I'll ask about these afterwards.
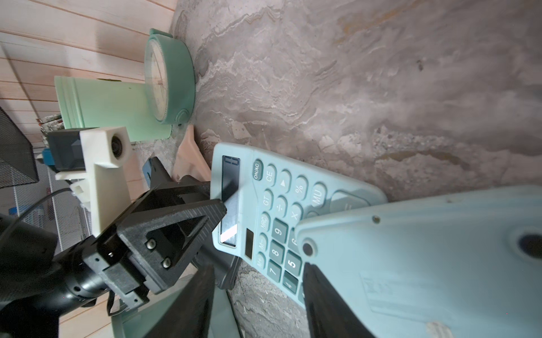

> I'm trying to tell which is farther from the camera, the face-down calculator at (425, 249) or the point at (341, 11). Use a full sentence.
Of the face-down calculator at (425, 249) and the point at (341, 11), the more distant from the viewpoint is the point at (341, 11).
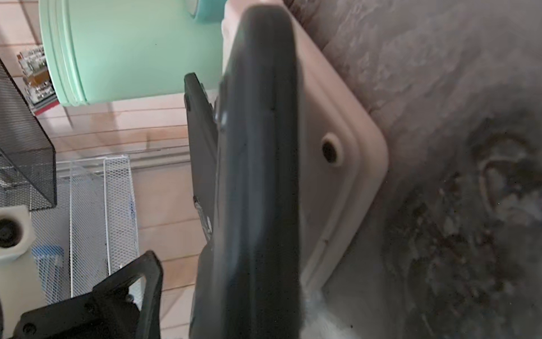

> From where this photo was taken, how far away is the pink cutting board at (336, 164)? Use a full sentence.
The pink cutting board at (336, 164) sits 142 mm from the camera.
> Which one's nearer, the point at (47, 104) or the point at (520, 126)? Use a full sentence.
Checking the point at (47, 104) against the point at (520, 126), the one with less depth is the point at (520, 126).
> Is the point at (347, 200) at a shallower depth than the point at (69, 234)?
Yep
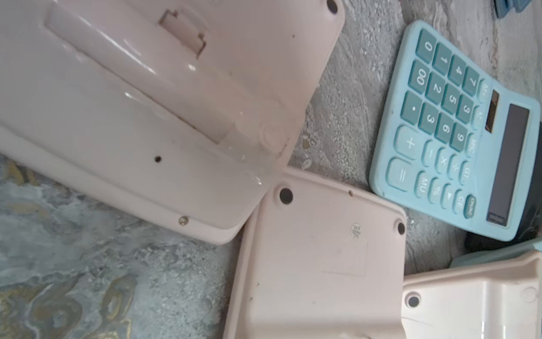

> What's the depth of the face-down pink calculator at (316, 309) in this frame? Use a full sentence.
The camera sees the face-down pink calculator at (316, 309) at a depth of 146 mm.
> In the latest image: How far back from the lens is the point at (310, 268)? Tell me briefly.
The point at (310, 268) is at a depth of 149 mm.
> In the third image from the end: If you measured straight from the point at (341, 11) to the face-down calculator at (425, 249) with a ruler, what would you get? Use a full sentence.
distance from the point at (341, 11) to the face-down calculator at (425, 249) is roughly 138 mm
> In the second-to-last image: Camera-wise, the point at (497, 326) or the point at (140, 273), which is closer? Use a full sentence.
Of the point at (497, 326) and the point at (140, 273), the lower depth value goes to the point at (497, 326).
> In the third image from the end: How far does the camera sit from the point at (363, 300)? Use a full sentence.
From the lens, the point at (363, 300) is about 109 mm away.
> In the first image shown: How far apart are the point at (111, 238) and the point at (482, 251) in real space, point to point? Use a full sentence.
As the crow flies, the point at (111, 238) to the point at (482, 251) is 225 mm.
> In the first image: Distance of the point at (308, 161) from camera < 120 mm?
Nope
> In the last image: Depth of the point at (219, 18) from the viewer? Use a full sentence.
The range from the camera to the point at (219, 18) is 126 mm.
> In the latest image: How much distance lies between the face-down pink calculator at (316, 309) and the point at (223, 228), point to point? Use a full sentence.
The vector from the face-down pink calculator at (316, 309) to the point at (223, 228) has a length of 64 mm.
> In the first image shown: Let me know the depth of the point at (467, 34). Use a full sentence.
The camera's distance to the point at (467, 34) comes out to 85 mm.
